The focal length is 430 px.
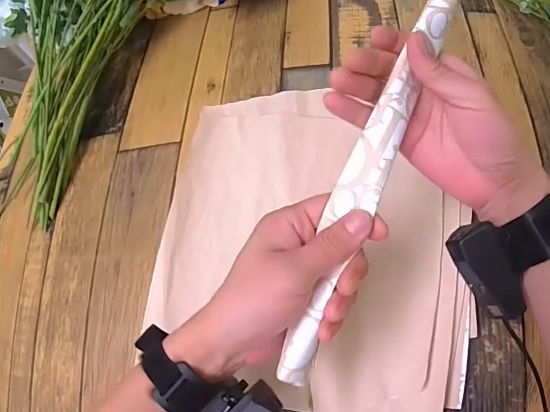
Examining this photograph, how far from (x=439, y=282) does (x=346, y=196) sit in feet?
0.424

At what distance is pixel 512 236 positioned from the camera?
0.255m

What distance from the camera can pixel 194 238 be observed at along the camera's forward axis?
0.414 m

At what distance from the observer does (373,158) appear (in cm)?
26.5

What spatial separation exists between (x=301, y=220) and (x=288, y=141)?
17.1 cm

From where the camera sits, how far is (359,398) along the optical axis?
320mm

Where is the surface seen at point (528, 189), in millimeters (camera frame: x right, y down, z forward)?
(164, -16, 248)

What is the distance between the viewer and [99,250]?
0.444 meters

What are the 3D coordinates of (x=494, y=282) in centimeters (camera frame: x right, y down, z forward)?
(14.3, 4.6, 25.4)

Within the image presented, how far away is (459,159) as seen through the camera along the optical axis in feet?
0.883

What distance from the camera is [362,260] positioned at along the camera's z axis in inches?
10.65

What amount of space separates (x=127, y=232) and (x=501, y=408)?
401 mm

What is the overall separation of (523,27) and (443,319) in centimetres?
38.3

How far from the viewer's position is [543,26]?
1.435 feet

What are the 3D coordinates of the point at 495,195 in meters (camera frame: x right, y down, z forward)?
(0.144, -0.011, 0.259)

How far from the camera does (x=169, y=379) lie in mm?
255
